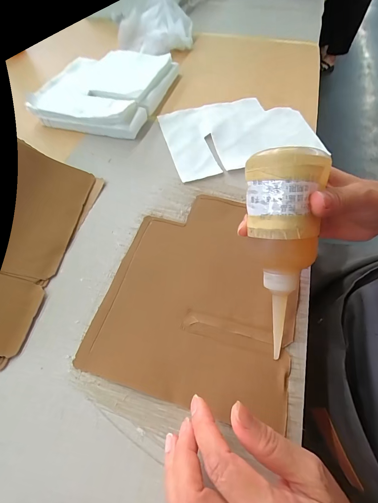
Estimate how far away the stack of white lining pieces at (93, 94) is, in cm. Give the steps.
Edges: (27, 98), (157, 108)
Actual size ≈ 24.0 cm
Size in pixels = √((157 - 27)² + (108 - 98)²) = 130 px
Focal length ≈ 270 px
Distance from the camera = focal length · actual size / size in pixels = 270 · 24.0 / 130 = 49.8 cm
